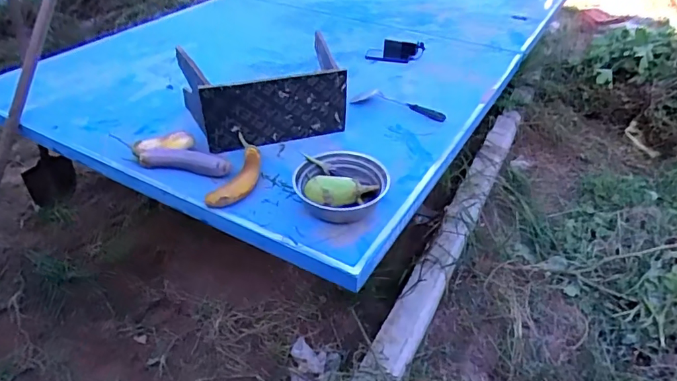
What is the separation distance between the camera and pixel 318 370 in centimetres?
139.8

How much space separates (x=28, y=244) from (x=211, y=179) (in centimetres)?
95.2

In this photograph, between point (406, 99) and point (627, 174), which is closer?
point (406, 99)

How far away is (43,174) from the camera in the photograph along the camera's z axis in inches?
72.21

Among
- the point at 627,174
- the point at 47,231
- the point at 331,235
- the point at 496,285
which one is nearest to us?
the point at 331,235

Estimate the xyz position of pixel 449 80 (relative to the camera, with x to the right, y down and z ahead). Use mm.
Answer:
(355, -353, 1540)

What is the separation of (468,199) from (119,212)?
132.6 cm

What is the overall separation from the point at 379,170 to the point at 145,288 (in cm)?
93.7

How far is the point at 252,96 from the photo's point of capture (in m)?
1.194

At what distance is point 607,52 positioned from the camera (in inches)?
92.25

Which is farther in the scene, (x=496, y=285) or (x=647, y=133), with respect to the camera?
(x=647, y=133)

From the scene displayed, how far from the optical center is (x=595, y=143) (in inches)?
87.84

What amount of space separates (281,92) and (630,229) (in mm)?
1343

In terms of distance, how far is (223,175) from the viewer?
1172 millimetres

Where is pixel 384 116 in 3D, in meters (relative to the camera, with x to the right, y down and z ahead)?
(0.132, -0.211, 1.376)

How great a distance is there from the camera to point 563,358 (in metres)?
1.364

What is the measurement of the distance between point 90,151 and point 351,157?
0.681 m

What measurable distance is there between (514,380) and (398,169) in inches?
26.57

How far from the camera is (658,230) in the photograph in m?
1.707

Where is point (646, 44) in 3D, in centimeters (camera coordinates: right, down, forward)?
(139.1, -65.9, 217.1)

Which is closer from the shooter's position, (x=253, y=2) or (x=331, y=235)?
(x=331, y=235)

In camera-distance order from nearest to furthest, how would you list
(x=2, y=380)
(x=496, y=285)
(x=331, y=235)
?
(x=331, y=235), (x=2, y=380), (x=496, y=285)

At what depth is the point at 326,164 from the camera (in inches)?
44.77
